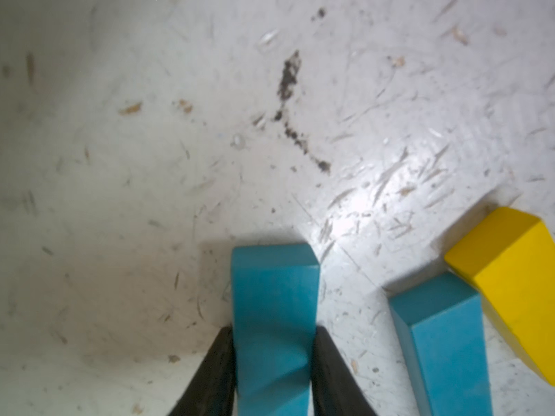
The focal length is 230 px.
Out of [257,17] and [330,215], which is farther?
[330,215]

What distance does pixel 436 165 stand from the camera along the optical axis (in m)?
0.087

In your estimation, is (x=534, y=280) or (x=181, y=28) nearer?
(x=181, y=28)

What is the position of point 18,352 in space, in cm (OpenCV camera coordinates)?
(-9.8, 5.1, 8.7)

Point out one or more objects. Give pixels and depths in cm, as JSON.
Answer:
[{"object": "gripped teal block", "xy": [275, 306], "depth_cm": 7.8}]

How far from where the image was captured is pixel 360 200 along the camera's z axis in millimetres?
87

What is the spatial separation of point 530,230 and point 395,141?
0.188 feet

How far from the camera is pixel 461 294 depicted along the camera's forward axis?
0.307 ft

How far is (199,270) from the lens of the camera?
8.7cm

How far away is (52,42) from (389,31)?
0.095m

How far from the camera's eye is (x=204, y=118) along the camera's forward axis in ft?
0.232

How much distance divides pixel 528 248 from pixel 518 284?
1.5 cm

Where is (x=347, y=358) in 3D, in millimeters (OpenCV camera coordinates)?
(34, 68, 113)

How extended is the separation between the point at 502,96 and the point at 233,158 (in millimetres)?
95

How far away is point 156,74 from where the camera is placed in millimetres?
65

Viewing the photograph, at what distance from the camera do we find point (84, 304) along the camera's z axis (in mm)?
84

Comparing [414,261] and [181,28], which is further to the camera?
[414,261]

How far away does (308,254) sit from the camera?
0.081 metres
